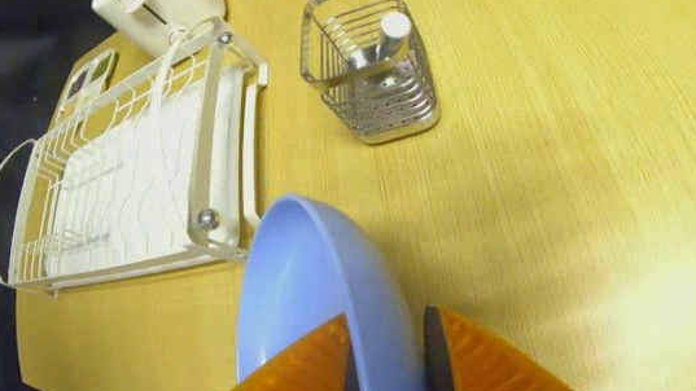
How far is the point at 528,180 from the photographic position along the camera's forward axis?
0.27m

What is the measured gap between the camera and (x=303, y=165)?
368 mm

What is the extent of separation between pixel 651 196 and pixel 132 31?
1.951ft

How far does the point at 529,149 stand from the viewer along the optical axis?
273 mm

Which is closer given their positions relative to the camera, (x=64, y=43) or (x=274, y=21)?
(x=274, y=21)

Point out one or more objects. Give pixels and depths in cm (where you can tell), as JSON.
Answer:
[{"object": "light yellow wood-grain bench", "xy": [637, 102], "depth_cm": 24.2}, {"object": "small square metal wire basket", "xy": [371, 64]}, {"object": "pale blue round plate", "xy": [319, 284]}, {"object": "white wire dish rack", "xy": [136, 166]}]

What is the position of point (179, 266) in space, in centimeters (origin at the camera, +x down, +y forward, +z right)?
(7.8, 36.9, -15.6)

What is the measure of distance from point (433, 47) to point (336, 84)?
0.14 meters

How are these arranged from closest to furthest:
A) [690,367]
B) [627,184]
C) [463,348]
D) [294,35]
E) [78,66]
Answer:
[463,348], [690,367], [627,184], [294,35], [78,66]

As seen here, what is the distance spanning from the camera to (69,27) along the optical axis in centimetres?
76.0

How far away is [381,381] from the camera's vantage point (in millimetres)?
96

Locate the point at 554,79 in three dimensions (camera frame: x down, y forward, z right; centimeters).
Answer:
(-9.8, 28.2, 15.5)

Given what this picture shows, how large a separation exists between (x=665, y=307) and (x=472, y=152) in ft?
0.60

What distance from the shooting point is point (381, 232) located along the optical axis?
30.8 centimetres

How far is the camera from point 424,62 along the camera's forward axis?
1.020ft

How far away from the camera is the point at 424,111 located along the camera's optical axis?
0.980ft

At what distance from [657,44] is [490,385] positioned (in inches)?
12.36

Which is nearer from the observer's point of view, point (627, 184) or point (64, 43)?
point (627, 184)
